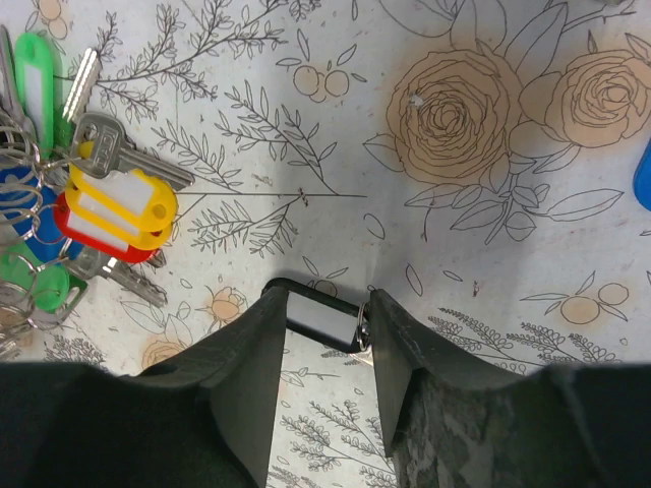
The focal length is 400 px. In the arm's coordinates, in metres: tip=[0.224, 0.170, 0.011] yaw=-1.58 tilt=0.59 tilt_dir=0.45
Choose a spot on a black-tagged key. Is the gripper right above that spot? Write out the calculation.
Black-tagged key: at (320, 321)
Spot straight below the gripper: (331, 292)
Gap right in the image ≈ -0.004 m
Gap up in the image ≈ -0.012 m
Image right, in the arm's axes = (cos(yaw), sin(yaw)) = (cos(-1.58), sin(-1.58)) = (-0.009, -1.000)
Image up, in the arm's axes = (-sin(yaw), cos(yaw)) = (1.000, -0.009)
Move = gap right × image right + gap up × image up = -0.004 × (-0.009, -1.000) + (-0.012) × (1.000, -0.009) = (-0.012, 0.004) m
Goal = tip + move = (0.224, 0.170) + (-0.012, 0.004) = (0.212, 0.174) m
Distance to move = √((-0.012)² + 0.004²) = 0.013 m
Lined up (within 0.02 m)? 0.013 < 0.02, so yes
